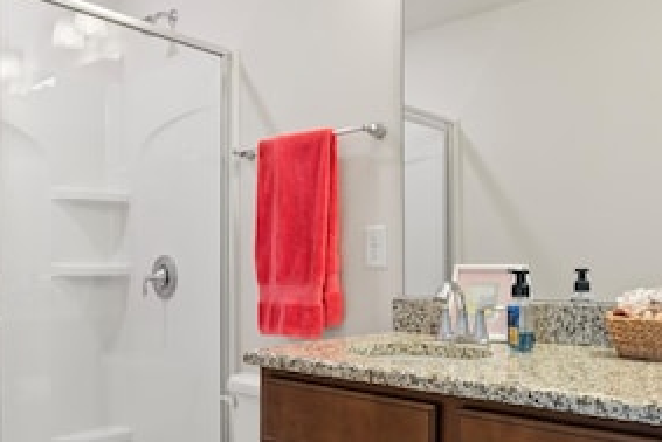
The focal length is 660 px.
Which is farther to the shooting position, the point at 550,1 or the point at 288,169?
the point at 288,169

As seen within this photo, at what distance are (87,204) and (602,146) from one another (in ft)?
6.21

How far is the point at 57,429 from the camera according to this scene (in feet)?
8.02

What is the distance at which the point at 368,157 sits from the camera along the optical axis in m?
2.06

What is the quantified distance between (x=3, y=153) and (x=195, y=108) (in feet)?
2.22

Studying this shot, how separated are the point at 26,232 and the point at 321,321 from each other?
1062 millimetres

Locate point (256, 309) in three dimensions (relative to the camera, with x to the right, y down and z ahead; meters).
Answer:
(-0.26, 0.32, 2.38)

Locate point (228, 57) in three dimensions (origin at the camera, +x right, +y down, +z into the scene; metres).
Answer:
(-0.36, -0.59, 2.54)

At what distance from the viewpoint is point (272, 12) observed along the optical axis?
2.39 metres

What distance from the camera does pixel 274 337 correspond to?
227 cm

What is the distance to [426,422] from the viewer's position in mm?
1126

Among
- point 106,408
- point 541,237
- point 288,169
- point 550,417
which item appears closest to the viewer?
point 550,417

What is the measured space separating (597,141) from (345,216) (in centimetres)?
85

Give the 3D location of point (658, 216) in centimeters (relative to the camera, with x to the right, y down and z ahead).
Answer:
(74, -1, 142)

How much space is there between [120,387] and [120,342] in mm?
173

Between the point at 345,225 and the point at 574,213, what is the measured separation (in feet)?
2.57

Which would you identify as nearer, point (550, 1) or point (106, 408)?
point (550, 1)

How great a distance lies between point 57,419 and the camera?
2.45 meters

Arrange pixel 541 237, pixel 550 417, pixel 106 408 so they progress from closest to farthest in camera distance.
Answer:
pixel 550 417
pixel 541 237
pixel 106 408

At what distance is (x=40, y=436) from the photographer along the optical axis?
2.38 m

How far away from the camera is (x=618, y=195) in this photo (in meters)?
1.49

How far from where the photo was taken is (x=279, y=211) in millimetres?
2200
